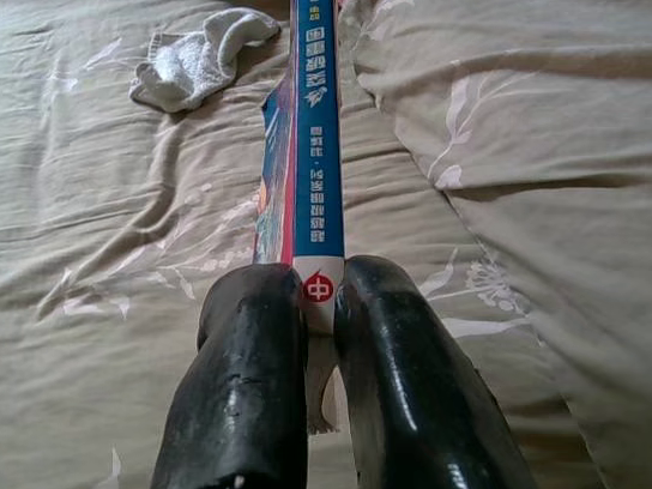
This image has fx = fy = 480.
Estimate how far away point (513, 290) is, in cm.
34.7
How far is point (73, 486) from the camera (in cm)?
32.9
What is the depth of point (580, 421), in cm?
29.1
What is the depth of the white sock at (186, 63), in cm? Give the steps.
True span ≈ 20.7 cm
Edge pixels: (134, 101), (259, 12)
Apparent span = √((259 - 134)² + (101 - 12)²) = 153 px
Depth = focal length × true span / apparent span = 480 × 20.7 / 153 = 64.9 cm
